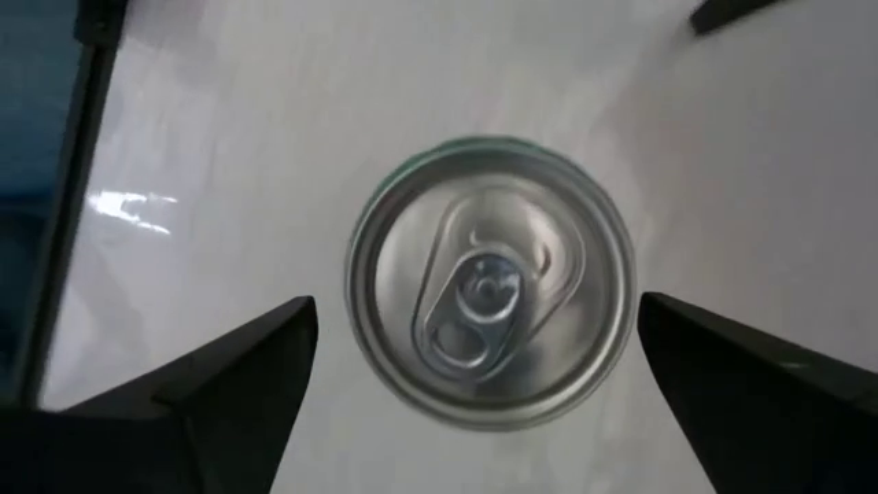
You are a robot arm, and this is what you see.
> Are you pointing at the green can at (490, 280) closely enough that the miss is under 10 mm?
no
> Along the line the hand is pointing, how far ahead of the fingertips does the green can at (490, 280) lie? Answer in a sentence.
Looking down the gripper's axis, the fingertips are behind the green can at (490, 280) by 9.5 cm.
